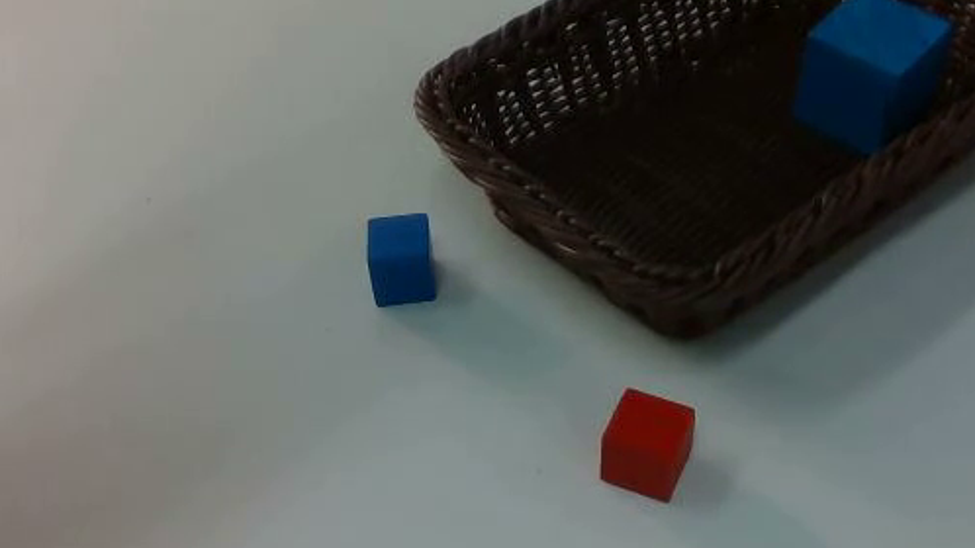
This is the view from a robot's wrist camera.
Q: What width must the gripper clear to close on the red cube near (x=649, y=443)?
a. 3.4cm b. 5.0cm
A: a
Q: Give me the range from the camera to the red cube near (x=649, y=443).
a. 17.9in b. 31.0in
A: a
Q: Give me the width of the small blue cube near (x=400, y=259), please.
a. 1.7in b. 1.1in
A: b
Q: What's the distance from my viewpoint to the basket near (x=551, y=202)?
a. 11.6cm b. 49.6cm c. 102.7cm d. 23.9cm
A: b
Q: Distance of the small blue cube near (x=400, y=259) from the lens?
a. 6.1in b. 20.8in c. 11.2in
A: b
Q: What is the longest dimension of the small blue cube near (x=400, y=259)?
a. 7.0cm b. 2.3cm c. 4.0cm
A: c
